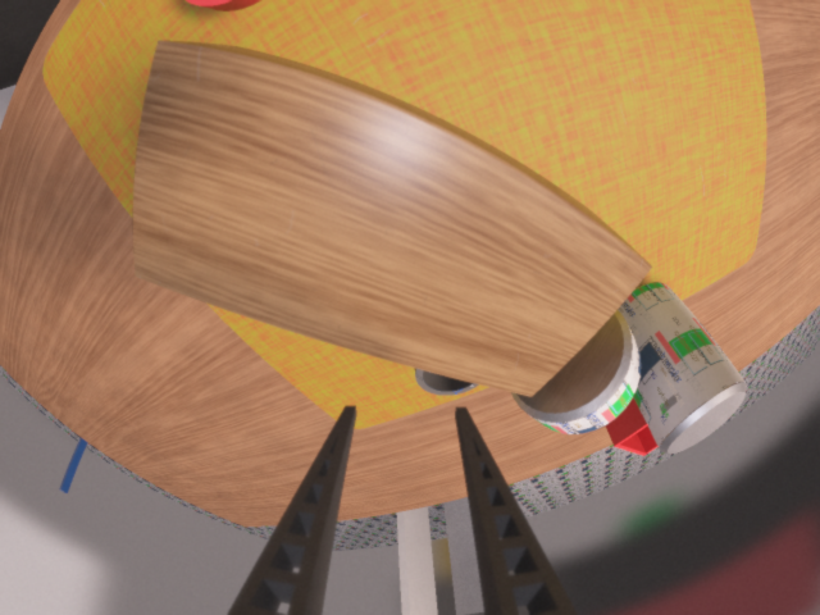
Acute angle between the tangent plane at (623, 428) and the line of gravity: 0 deg
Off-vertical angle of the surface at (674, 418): 1 deg
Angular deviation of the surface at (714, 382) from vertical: 0 deg
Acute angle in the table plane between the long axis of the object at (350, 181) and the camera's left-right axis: 26 deg
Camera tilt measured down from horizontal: 51 deg
